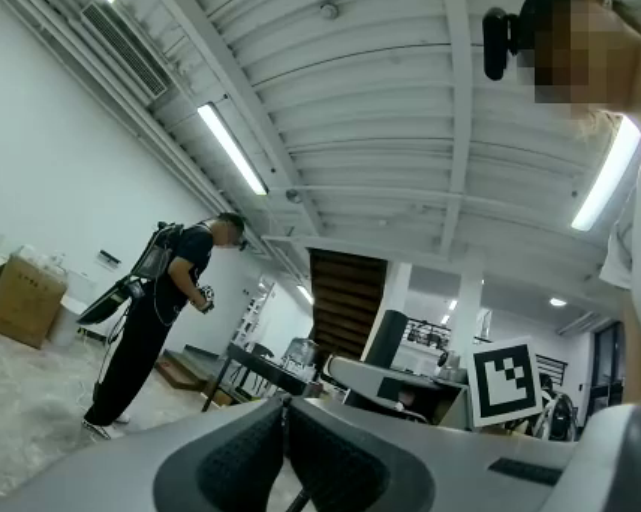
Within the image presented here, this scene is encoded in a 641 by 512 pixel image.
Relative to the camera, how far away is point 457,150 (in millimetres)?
1572

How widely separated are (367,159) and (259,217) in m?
2.318

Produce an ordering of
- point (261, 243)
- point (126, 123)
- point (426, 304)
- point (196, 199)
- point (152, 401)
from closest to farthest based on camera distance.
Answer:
point (152, 401)
point (126, 123)
point (196, 199)
point (426, 304)
point (261, 243)

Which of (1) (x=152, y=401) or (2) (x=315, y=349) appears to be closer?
(1) (x=152, y=401)

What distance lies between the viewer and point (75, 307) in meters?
1.426

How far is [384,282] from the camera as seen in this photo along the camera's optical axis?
3483 mm

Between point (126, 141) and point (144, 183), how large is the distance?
1.976 ft

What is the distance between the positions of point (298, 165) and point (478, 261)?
2.361 meters

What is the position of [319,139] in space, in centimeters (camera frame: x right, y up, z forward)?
(1.6, 117.2, 220.4)

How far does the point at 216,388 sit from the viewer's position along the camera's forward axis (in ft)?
6.574

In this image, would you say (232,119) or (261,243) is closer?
(232,119)

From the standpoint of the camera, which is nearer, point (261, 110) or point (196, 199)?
point (261, 110)

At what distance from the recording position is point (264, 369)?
6.493ft

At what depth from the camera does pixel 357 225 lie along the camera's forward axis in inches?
125.78

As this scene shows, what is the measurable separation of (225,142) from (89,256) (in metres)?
2.123

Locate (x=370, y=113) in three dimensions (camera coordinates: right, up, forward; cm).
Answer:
(44.4, 119.9, 178.4)

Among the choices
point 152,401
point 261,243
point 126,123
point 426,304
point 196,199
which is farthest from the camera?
point 261,243

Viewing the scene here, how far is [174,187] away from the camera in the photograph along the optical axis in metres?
2.840

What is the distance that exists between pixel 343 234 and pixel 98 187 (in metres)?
3.298

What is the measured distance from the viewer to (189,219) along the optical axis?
313.0 centimetres

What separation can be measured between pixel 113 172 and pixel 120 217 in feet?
1.898

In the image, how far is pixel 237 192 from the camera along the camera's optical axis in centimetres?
346.9

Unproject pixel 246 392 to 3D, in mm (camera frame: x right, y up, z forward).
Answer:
(-824, -1584, 2216)
